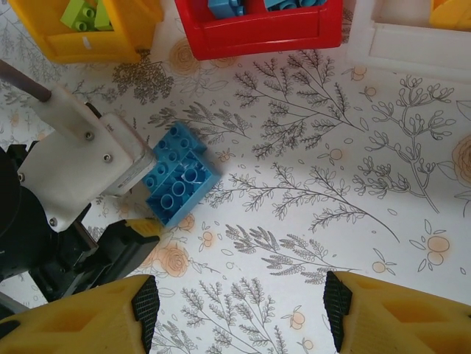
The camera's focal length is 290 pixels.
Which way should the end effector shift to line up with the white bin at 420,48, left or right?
Looks like right.

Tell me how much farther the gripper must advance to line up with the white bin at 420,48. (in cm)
Approximately 12.4 centimeters.

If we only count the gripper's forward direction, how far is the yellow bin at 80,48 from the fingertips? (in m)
Close to 0.243 meters.

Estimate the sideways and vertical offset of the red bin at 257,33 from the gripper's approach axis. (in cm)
In the gripper frame, pointing the fingers straight at the red bin at 257,33 calls for a shift of 1.5 centimeters to the right and 7.8 centimeters up.

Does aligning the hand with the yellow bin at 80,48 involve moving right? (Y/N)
N

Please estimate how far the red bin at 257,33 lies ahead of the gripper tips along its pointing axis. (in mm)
About 173 millimeters along the axis.

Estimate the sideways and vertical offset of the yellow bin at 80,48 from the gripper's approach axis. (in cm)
It's 15.6 centimeters to the left and 6.8 centimeters up in the gripper's frame.

